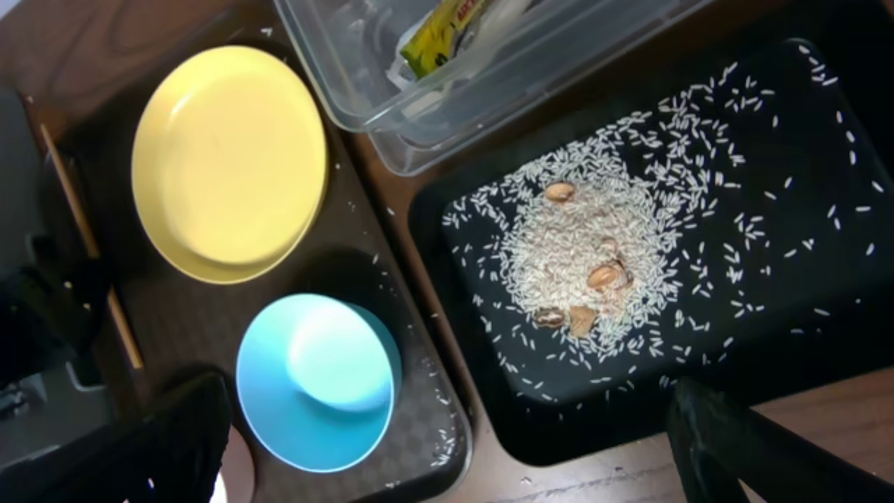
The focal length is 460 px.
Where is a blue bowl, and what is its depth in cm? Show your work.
Location: (317, 361)
Endpoints: (290, 464), (339, 302)
Apparent size = √((339 − 290)² + (464 − 302)²) = 169 px
Physical size ≈ 11.8 cm
Depth = focal length × physical size / apparent size = 460 × 11.8 / 169 = 32.1 cm
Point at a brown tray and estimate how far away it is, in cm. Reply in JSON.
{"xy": [190, 316], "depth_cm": 38.6}
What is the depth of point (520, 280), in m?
0.305
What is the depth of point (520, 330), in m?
0.306
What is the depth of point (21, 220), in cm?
40.2
